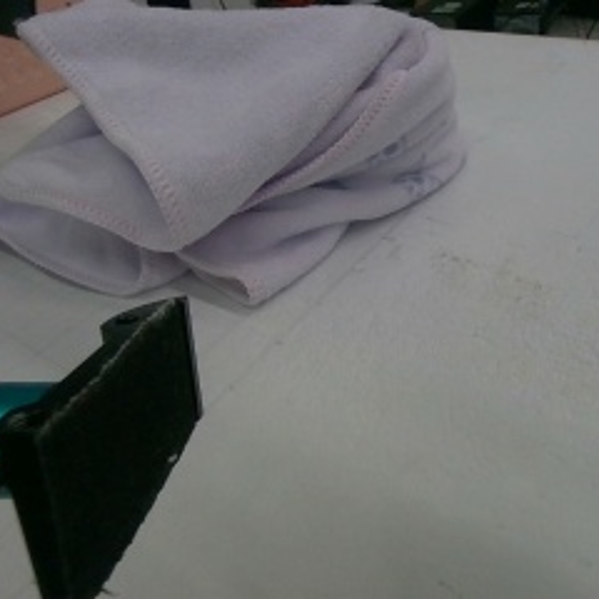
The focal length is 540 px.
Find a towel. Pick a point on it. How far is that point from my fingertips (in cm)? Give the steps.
Where the fingertips would meet: pixel (421, 330), depth ≈ 11.2 cm
Towel: pixel (225, 138), depth ≈ 18.5 cm
Ahead = object depth − fingertip depth = 18.5 − 11.2 = 7.3 cm
Right of the fingertips ≈ -6.1 cm
Down from the fingertips ≈ -6.1 cm
Straight-line distance = √(ahead² + right² + down²) = √(7.3² + (-6.1)² + (-6.1)²) = 11.3 cm
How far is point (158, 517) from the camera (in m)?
0.15
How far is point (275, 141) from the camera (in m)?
0.19
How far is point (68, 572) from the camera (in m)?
0.06
